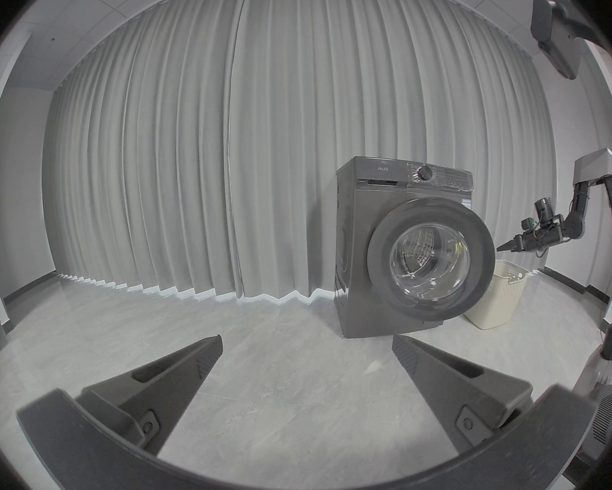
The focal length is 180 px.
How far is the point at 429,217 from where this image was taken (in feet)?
2.115

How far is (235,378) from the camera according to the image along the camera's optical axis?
620 millimetres

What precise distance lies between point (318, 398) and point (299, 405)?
0.076 m

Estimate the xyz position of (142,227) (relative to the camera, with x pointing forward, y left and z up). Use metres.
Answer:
(1.087, 1.255, 0.139)

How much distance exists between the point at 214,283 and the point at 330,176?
3.491ft

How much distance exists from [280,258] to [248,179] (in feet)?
1.716

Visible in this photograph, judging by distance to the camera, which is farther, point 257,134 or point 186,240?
point 186,240

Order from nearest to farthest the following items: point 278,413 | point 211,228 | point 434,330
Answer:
1. point 278,413
2. point 434,330
3. point 211,228

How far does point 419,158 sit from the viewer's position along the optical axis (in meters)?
1.000

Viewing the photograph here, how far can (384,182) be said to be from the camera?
25.03 inches

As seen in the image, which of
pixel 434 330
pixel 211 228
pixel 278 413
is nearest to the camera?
pixel 278 413

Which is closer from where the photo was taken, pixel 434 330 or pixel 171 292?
pixel 434 330

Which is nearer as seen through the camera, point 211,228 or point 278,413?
point 278,413

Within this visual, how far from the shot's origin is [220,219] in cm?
109.6

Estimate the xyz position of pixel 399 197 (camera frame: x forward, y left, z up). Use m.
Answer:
(0.652, -0.367, 0.188)

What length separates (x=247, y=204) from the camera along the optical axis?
3.506 ft

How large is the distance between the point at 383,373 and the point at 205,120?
1.641m

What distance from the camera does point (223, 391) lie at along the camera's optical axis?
552 mm

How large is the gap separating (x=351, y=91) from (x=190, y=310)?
5.829 ft

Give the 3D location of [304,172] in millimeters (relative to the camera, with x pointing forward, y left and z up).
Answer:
(986, 8, 410)

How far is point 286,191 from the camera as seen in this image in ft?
3.420

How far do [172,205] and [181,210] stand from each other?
10.9 centimetres

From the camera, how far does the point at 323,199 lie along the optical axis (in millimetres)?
1103
